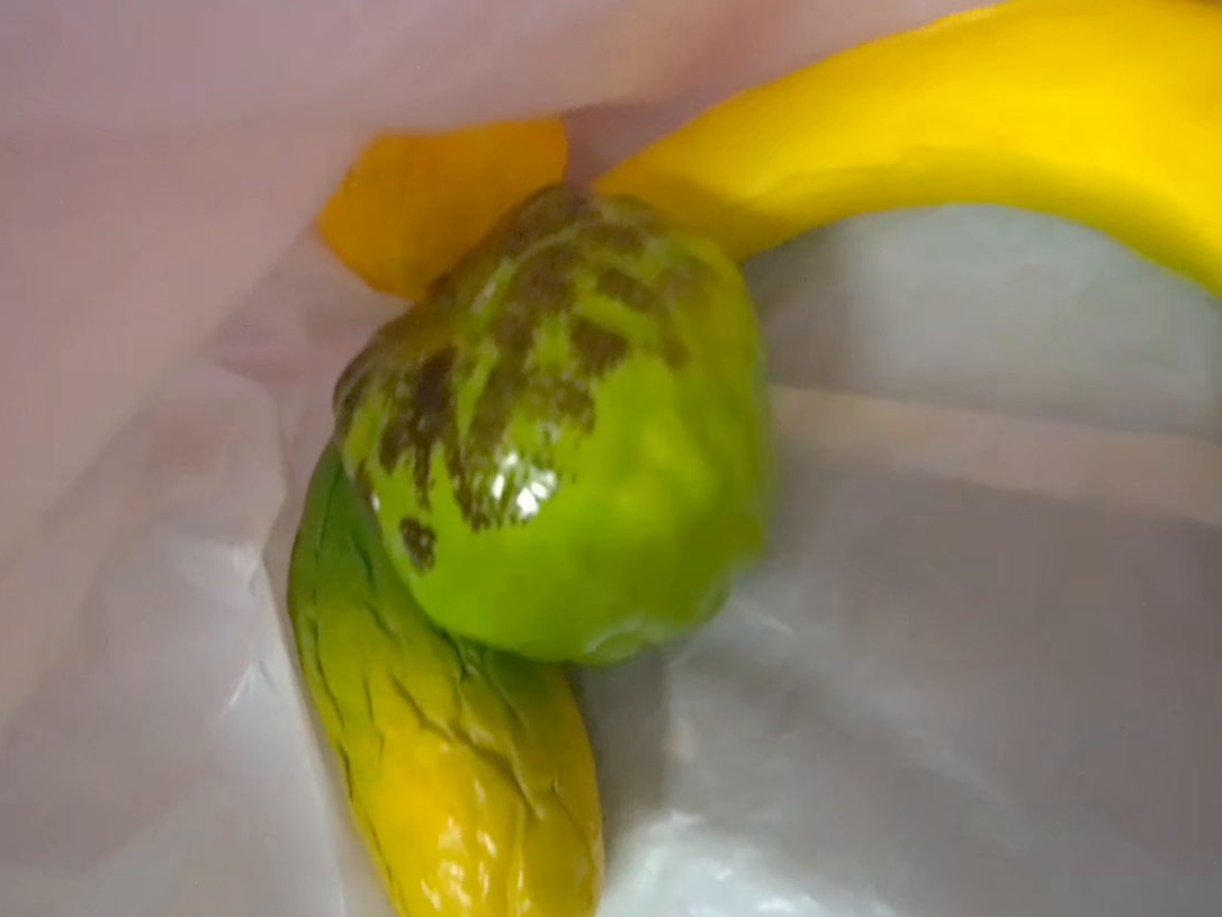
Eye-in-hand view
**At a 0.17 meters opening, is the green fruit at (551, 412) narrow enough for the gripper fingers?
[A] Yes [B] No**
[A]

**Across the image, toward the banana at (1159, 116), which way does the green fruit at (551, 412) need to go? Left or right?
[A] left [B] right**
[B]

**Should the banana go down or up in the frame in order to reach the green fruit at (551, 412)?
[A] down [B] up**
[A]

